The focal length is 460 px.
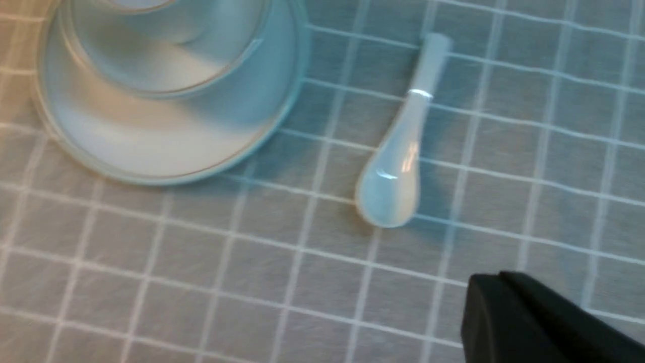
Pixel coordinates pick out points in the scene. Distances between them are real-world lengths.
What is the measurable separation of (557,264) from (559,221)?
29mm

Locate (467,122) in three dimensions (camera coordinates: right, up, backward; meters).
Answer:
(0.095, 0.048, -0.322)

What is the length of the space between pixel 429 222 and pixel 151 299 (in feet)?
0.640

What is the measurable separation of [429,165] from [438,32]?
0.098 meters

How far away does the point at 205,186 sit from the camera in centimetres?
31.7

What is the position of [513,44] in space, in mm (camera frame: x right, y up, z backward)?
(130, 104, -329)

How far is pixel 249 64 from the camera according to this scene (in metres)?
0.319

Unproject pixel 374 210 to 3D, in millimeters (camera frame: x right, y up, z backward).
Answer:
(27, -13, -292)

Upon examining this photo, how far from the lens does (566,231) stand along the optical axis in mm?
311

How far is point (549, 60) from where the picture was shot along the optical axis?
0.327 meters

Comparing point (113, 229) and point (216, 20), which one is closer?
point (216, 20)

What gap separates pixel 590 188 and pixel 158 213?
0.297 m

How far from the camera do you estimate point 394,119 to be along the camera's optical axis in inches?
12.68

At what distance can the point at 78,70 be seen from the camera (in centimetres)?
32.0

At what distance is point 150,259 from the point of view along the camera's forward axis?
31.2 centimetres

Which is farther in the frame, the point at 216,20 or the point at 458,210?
the point at 458,210

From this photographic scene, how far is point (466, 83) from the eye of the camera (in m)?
0.326

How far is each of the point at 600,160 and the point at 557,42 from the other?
0.292ft

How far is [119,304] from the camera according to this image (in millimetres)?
308

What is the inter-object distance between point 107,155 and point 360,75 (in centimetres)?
18.2
